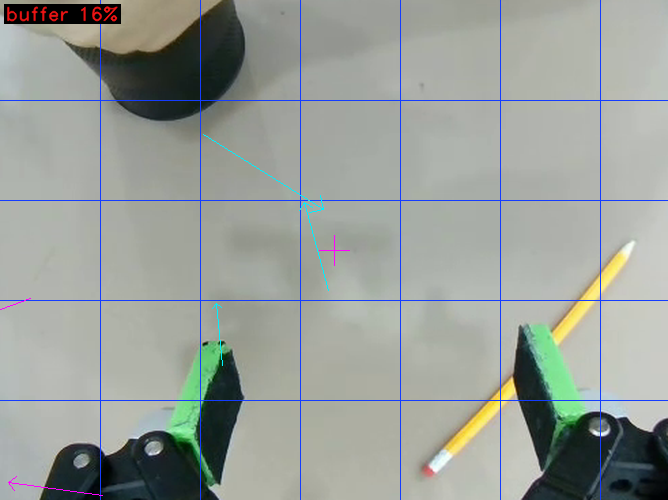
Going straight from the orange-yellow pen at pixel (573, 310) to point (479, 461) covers 9.9cm.
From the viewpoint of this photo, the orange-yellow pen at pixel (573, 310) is 24.9cm away.
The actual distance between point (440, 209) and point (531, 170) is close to 5.9cm.
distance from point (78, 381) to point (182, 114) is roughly 15.2cm
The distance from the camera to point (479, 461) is 24.8cm.
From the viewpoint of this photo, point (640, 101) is 26.5cm away.
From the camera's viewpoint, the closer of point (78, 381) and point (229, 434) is point (229, 434).
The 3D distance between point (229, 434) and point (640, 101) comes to 30.2cm.
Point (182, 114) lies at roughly 24.3cm from the camera.
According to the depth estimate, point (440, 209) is 25.3cm from the camera.
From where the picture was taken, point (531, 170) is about 25.7cm away.
